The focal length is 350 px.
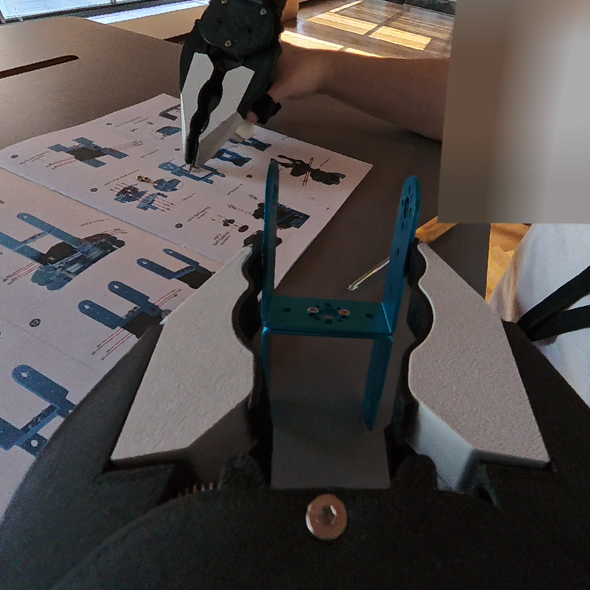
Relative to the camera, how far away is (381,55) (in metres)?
4.35

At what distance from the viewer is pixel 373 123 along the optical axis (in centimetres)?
43.9

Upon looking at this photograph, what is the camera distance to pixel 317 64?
1.188 feet

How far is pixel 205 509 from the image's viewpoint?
55mm

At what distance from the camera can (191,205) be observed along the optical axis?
299 mm

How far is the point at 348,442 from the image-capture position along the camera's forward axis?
0.18 meters

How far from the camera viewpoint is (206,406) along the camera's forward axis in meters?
0.07

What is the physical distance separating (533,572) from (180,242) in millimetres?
268

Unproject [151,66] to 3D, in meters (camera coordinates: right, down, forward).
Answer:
(-0.201, -0.333, 0.508)

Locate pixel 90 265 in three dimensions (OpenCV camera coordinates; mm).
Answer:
(-127, -21, 238)

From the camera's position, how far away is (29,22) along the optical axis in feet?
1.93

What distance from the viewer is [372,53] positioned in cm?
437.9

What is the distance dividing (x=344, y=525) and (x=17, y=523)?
5.0 cm

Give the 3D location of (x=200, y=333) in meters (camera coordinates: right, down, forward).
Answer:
(-0.023, 0.009, 0.093)
